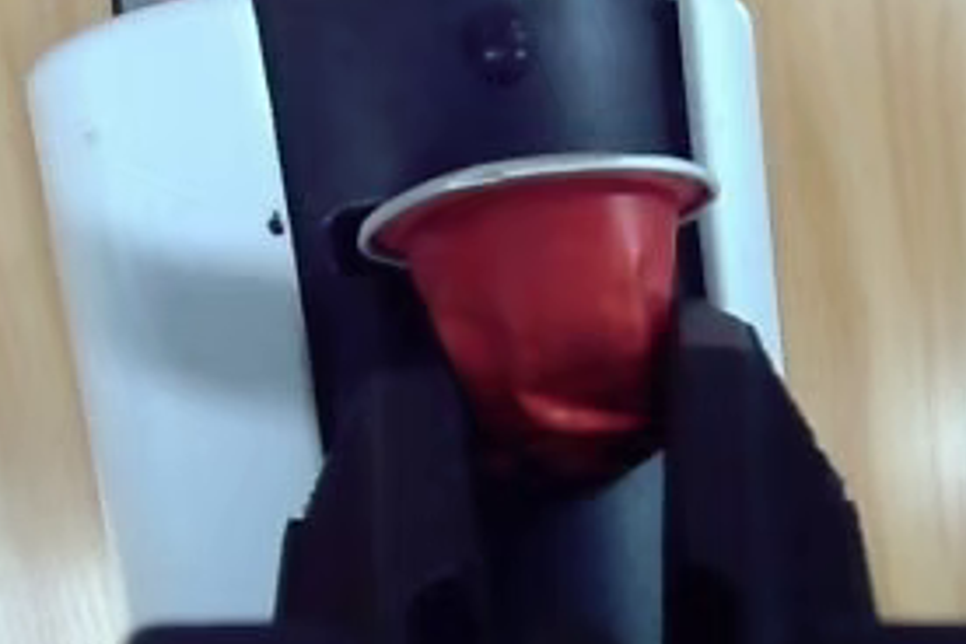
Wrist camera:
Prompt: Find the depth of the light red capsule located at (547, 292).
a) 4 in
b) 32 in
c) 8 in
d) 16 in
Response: a)

